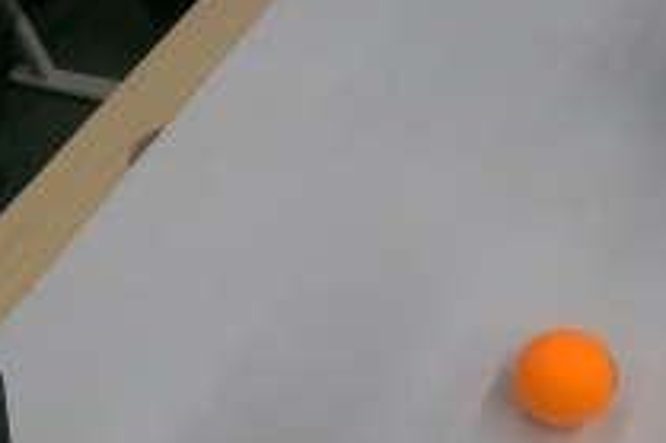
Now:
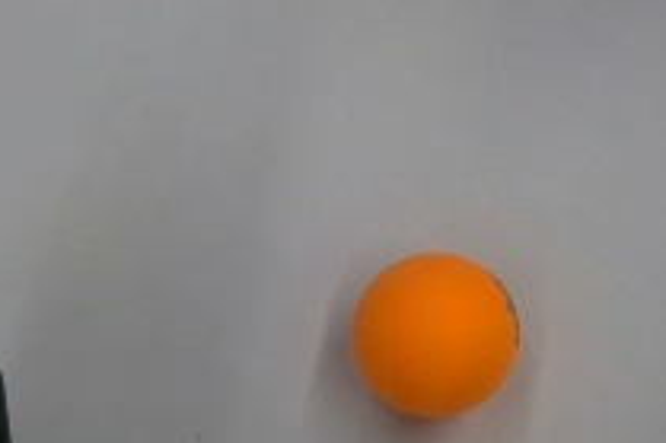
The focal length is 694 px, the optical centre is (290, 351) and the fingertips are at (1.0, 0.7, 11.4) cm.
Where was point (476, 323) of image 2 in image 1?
[586, 368]
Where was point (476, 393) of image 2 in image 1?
[584, 412]
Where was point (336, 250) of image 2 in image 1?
[502, 337]
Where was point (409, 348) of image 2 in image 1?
[545, 376]
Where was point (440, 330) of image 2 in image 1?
[565, 368]
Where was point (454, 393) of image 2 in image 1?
[569, 411]
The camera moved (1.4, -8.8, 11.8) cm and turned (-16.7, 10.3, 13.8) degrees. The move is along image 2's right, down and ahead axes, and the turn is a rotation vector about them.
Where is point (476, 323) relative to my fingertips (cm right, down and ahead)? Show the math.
Match in image 1: (586, 368)
Lens distortion: small
With the camera's turn undone = (586, 368) rotated by (16.7, -10.3, -13.8) degrees = (430, 111)
Disparity in y = 111 - 323 = -212 px
Pixels from centre = 111 - 351 = -240 px
Depth = (focal length * move down - pixels from centre * move ahead) / disparity = (694 * (-8.8) - (-240) * 11.8) / (-212) = (-6107.2 - (-2832)) / (-212) = -3275.2 / (-212) = 15.4 cm
Right of the camera = (x - centre x) * depth / focal length = (476 - 290) * 15.4 / 694 = 4.1 cm
Down from the camera = (y - centre y) * depth / focal length = (323 - 351) * 15.4 / 694 = -0.6 cm
From the fingertips = (right, down, depth) - fingertips = (4.1, -0.6, 15.4) - (1.0, 0.7, 11.4) = (3.1, -1.3, 4.0) cm
Between the fingers? no
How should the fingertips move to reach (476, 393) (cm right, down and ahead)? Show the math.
Match in image 1: (584, 412)
Lens distortion: small
With the camera's turn undone = (584, 412) rotated by (16.7, -10.3, -13.8) degrees = (434, 155)
Disparity in y = 155 - 393 = -238 px
Pixels from centre = 155 - 351 = -196 px
Depth = (focal length * move down - pixels from centre * move ahead) / disparity = (694 * (-8.8) - (-196) * 11.8) / (-238) = (-6107.2 - (-2312.8)) / (-238) = -3794.4 / (-238) = 15.9 cm
Right of the camera = (x - centre x) * depth / focal length = (476 - 290) * 15.9 / 694 = 4.3 cm
Down from the camera = (y - centre y) * depth / focal length = (393 - 351) * 15.9 / 694 = 1.0 cm
From the fingertips = (right, down, depth) - fingertips = (4.3, 1.0, 15.9) - (1.0, 0.7, 11.4) = (3.3, 0.3, 4.5) cm
Between the fingers? no
